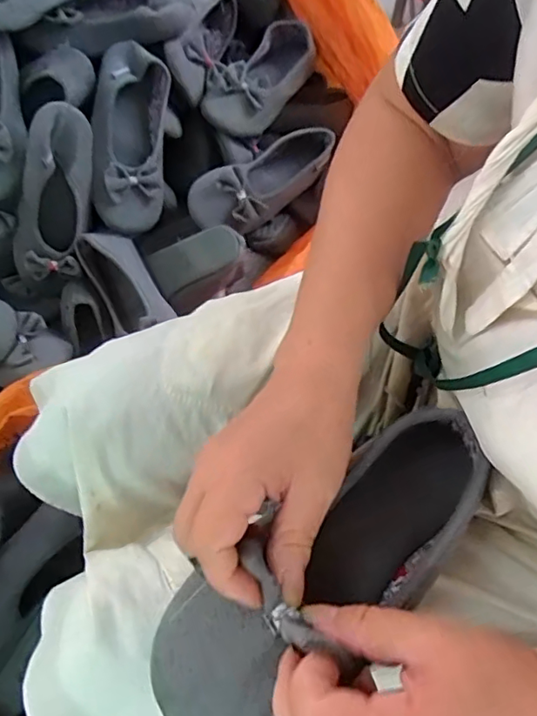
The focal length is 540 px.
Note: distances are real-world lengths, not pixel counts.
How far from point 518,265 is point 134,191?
54.7 cm

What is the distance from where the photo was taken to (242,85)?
76.5 cm

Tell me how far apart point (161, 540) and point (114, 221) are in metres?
0.467

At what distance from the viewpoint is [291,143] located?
77.2 centimetres

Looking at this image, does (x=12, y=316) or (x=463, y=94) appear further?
(x=12, y=316)

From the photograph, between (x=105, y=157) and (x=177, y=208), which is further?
(x=177, y=208)

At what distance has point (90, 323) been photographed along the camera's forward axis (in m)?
0.695

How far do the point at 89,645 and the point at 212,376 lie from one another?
184 millimetres

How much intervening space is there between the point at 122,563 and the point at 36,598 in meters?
0.294

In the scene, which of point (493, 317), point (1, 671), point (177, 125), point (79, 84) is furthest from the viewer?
point (177, 125)

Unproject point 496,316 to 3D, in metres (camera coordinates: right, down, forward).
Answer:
(0.118, -0.021, 0.293)

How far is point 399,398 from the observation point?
0.405m

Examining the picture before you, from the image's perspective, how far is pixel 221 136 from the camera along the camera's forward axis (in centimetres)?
76.2

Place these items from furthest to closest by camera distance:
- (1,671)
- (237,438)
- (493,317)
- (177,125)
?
(177,125)
(1,671)
(493,317)
(237,438)

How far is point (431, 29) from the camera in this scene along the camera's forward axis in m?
0.308

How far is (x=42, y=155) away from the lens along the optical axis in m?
0.631

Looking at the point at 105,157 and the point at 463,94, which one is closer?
the point at 463,94

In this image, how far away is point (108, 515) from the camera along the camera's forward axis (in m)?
0.401

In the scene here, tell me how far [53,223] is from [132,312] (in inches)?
5.97

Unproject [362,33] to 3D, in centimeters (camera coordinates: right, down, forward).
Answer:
(13.4, -47.0, 81.7)

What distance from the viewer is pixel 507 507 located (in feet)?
1.144

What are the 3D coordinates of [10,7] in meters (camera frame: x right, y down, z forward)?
(-0.303, -0.410, 0.630)

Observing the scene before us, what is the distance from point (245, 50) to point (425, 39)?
2.319 feet
